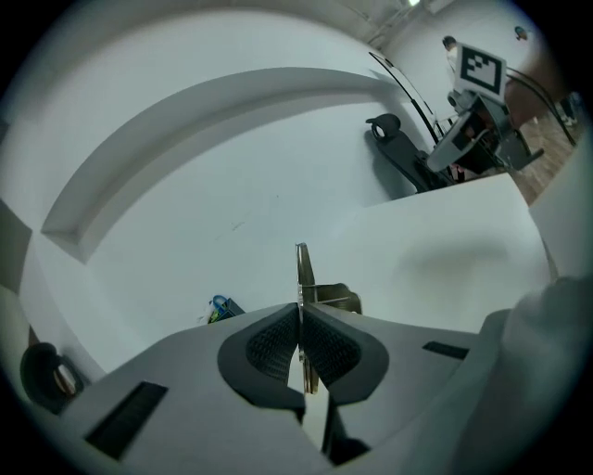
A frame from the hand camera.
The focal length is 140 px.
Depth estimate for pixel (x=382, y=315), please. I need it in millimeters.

Looks like 225 millimeters.

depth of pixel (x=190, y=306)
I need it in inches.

It's roughly 15.5 inches from the lens.

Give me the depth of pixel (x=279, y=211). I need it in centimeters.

Somewhere near 54.5 centimeters.

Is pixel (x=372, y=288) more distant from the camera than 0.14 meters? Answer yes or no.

Yes

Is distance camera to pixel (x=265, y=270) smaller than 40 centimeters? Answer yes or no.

No

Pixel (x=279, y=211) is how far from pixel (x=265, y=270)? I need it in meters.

Roughly 0.233 meters.

